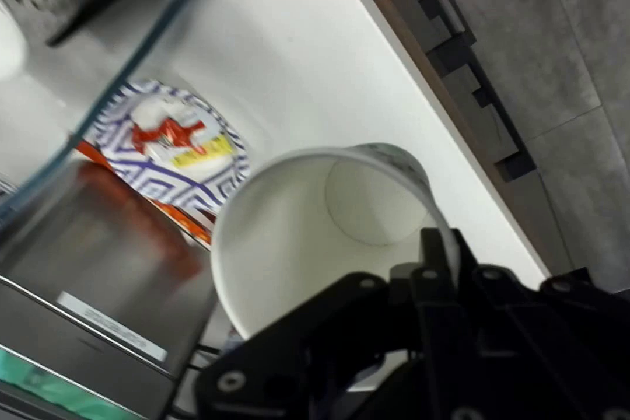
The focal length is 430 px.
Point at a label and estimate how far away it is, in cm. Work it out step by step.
Position in the image: (69, 301)
Edge pixels: (59, 296), (165, 358)
Size in pixels = sqrt((165 - 59)^2 + (358 - 296)^2) = 123 px
True size ≈ 12.2 cm
Depth = focal length * true size / size in pixels = 430 * 12.2 / 123 = 42.7 cm
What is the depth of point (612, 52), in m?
1.168
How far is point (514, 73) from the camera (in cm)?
123.1
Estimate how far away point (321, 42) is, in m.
0.372
